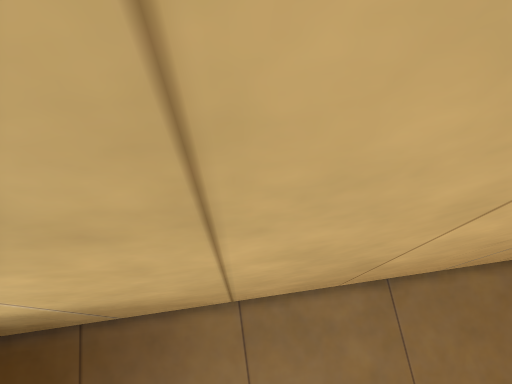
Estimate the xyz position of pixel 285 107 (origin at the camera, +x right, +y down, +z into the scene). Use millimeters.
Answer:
(13, -37, 167)

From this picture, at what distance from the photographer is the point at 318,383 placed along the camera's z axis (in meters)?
1.05

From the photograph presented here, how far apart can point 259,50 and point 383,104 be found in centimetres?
7.5

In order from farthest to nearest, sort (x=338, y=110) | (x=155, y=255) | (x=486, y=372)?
(x=486, y=372)
(x=155, y=255)
(x=338, y=110)

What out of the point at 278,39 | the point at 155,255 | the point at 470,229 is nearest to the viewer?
the point at 278,39

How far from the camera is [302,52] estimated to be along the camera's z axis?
0.442ft

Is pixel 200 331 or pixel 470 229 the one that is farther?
pixel 200 331

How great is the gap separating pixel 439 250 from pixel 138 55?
713mm

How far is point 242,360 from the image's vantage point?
3.477 feet

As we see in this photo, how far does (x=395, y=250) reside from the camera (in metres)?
0.62

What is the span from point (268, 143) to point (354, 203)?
0.15 metres

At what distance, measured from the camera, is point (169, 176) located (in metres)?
0.22

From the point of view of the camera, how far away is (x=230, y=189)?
251mm

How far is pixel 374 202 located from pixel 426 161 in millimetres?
83

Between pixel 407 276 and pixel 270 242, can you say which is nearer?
pixel 270 242

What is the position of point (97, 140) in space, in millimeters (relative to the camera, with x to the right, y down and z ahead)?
(-70, -23, 170)

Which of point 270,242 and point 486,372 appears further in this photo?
point 486,372

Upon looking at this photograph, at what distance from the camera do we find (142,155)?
0.620ft

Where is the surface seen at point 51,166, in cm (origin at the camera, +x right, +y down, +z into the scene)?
(-9.9, -1.2, 18.6)

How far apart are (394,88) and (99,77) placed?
119mm

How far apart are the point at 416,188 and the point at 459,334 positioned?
1.00 metres

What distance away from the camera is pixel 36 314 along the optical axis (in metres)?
0.72

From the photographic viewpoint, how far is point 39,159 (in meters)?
0.18
